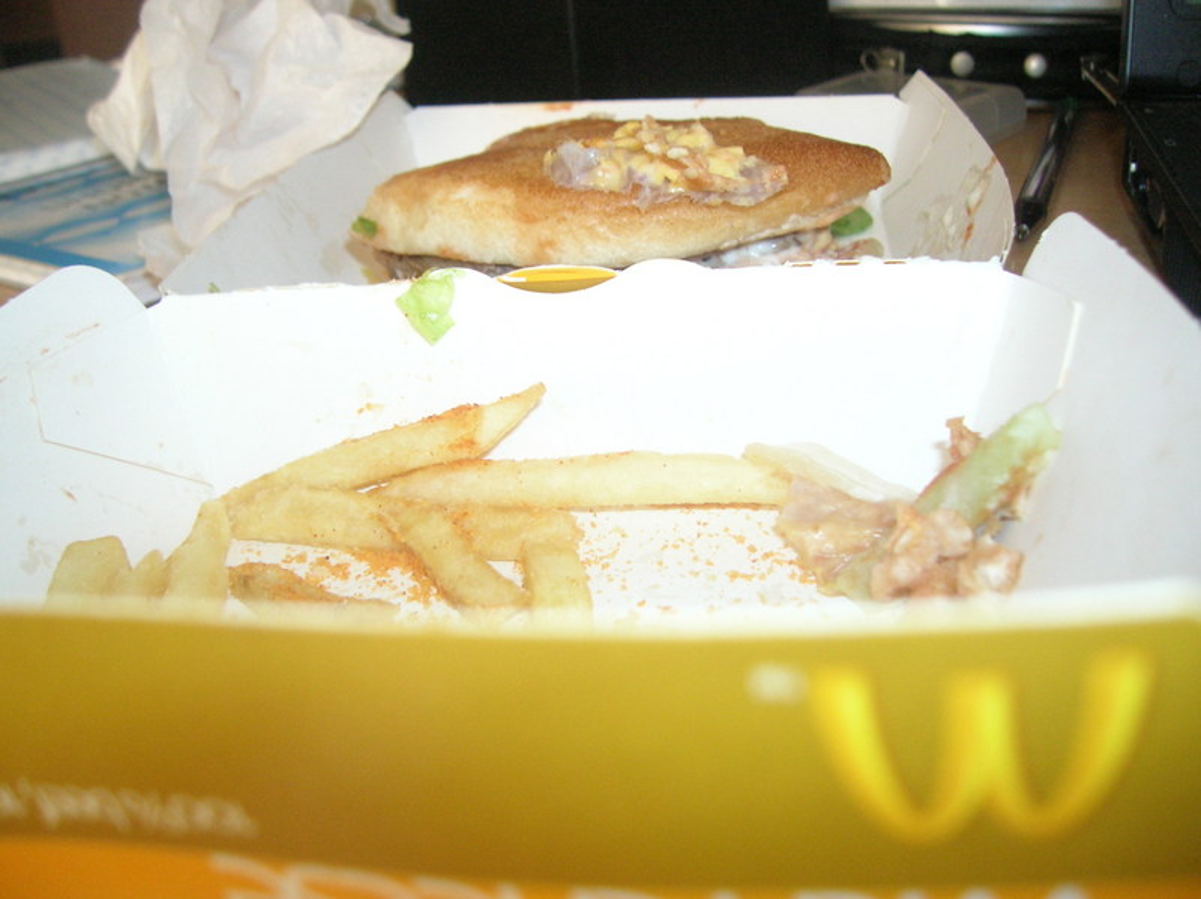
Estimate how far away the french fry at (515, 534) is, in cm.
15.4
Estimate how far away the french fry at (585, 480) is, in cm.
17.2
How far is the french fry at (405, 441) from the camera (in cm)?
17.6
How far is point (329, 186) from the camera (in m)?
0.225
